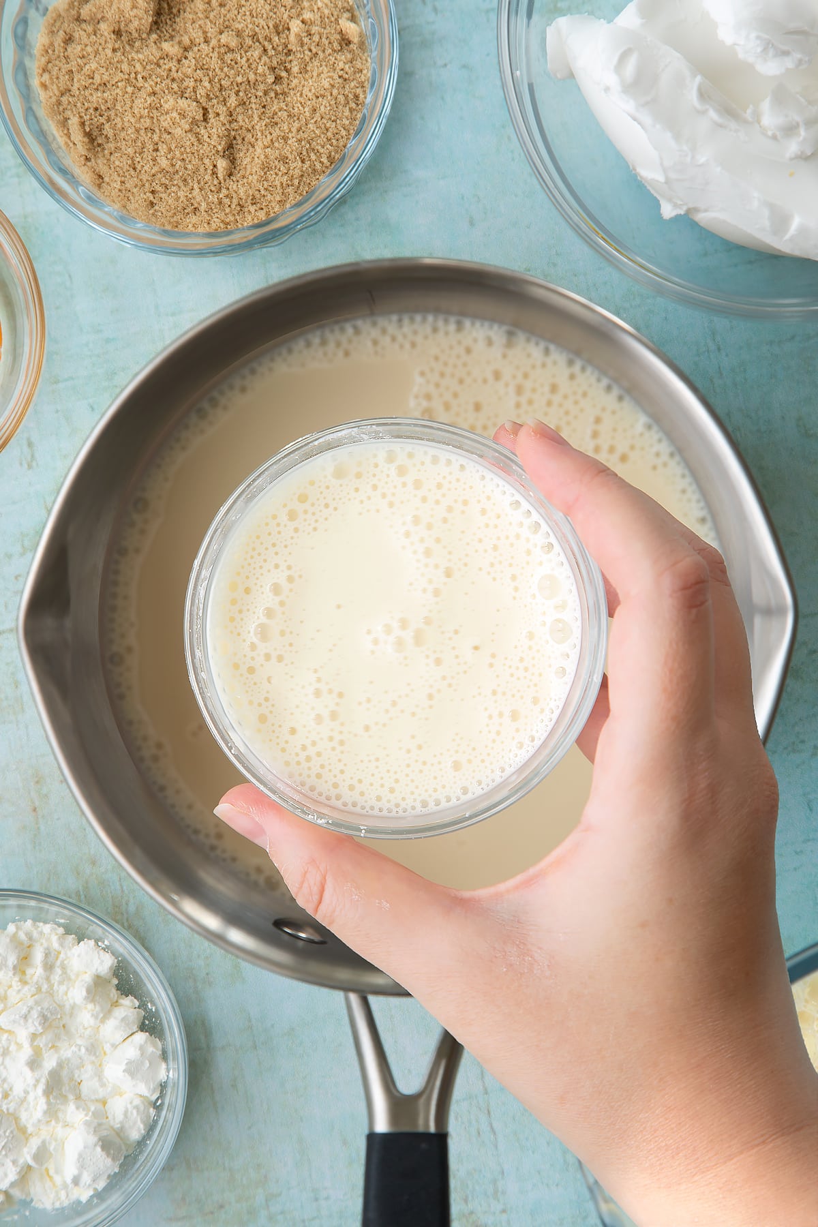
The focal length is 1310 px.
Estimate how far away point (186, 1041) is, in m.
0.372
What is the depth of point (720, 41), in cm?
30.4
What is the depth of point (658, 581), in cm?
26.6
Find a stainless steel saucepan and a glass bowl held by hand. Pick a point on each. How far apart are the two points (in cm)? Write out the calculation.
Stainless steel saucepan: pixel (101, 731), depth: about 34.2 cm
Glass bowl held by hand: pixel (449, 804), depth: about 29.2 cm
Offset in the image plane: about 9.0 cm
Depth offset = 34.2 - 29.2 = 5.0 cm
Straight-line distance = sqrt(offset in the image plane^2 + depth offset^2) = sqrt(9.0^2 + 5.0^2) = 10.3 cm
